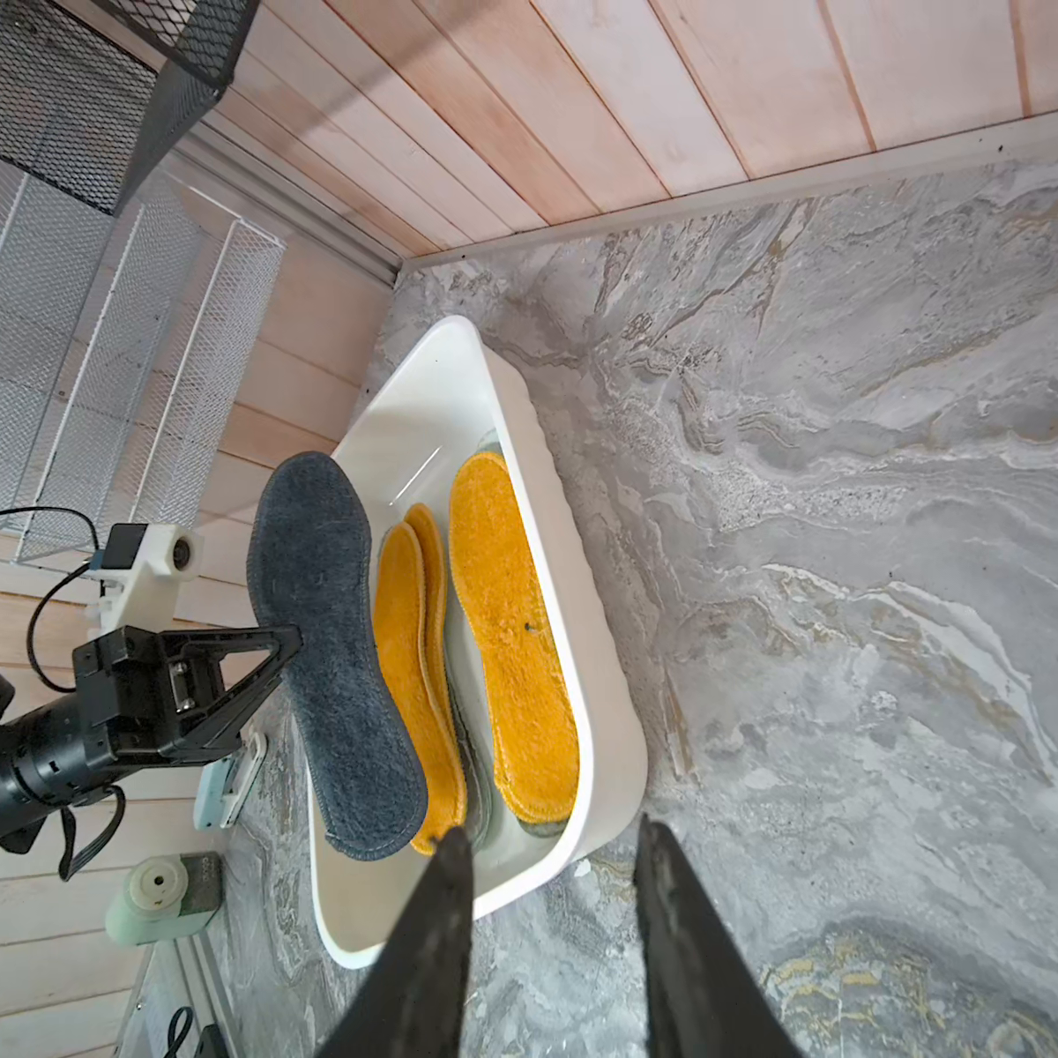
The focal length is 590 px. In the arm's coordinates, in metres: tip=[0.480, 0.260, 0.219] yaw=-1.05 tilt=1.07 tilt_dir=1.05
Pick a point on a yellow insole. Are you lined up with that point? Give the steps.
Yellow insole: at (497, 585)
Where the gripper would land if lowered straight down: (912, 817)
Offset right in the picture: about -0.205 m
Offset up in the picture: about 0.120 m
Picture right, in the arm's axes = (cos(yaw), sin(yaw)) = (cos(-1.05), sin(-1.05)) = (0.498, -0.867)
Picture up, in the arm's axes = (-sin(yaw), cos(yaw)) = (0.867, 0.498)
Move = offset right * picture right + offset up * picture up = -0.205 * (0.498, -0.867) + 0.120 * (0.867, 0.498) = (0.002, 0.237) m
Target = tip + move = (0.480, 0.260) + (0.002, 0.237) = (0.482, 0.497) m
Length of the move = sqrt(0.002^2 + 0.237^2) = 0.237 m
Lined up (within 0.02 m)? 0.237 >= 0.02, so no
